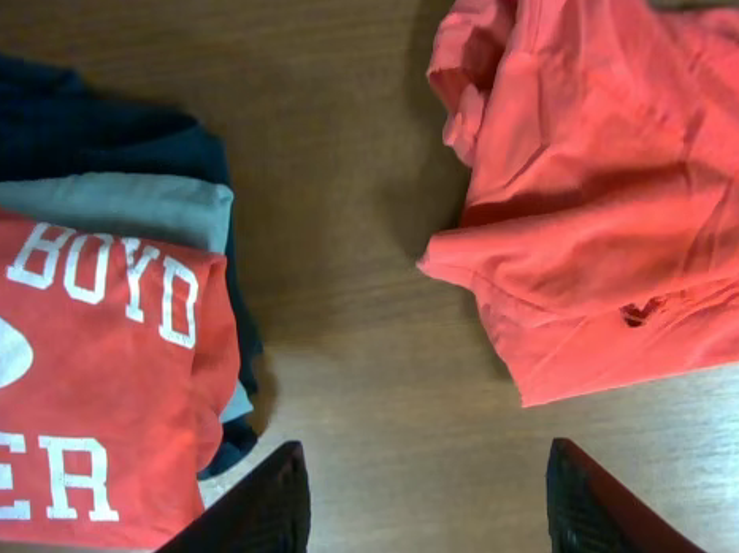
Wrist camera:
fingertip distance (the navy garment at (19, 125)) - 35.8 cm
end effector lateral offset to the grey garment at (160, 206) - left by 14.6 cm
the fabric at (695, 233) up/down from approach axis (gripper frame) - down by 4.3 cm
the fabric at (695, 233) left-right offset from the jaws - right by 16.9 cm
